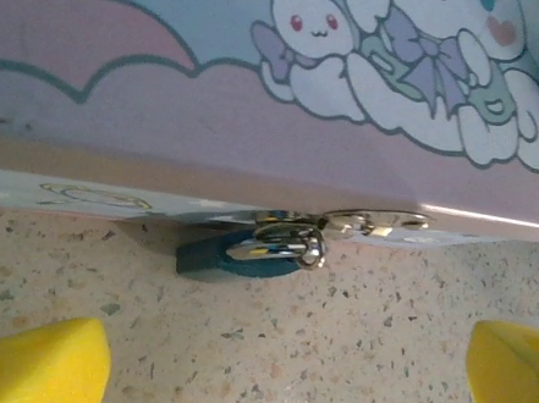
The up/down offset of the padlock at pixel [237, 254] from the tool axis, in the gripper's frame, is 0.010 m up.
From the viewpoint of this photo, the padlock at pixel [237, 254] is 0.102 m away.
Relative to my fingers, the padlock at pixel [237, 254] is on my left.
